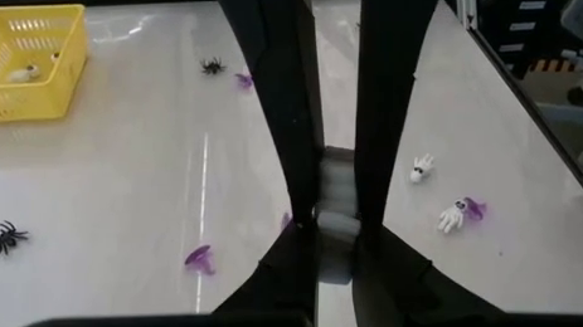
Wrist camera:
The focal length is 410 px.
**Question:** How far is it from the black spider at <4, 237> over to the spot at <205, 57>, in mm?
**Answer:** That's roughly 293 mm.

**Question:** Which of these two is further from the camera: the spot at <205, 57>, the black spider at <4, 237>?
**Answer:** The spot at <205, 57> is the farther one.

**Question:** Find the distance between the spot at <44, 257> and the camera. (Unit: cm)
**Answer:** I'd say 33.5 cm.

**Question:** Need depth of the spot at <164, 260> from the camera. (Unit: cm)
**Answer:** 33.4 cm, roughly.

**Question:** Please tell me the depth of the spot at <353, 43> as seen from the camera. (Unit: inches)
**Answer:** I'd say 21.2 in.

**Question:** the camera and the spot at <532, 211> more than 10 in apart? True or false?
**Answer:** True

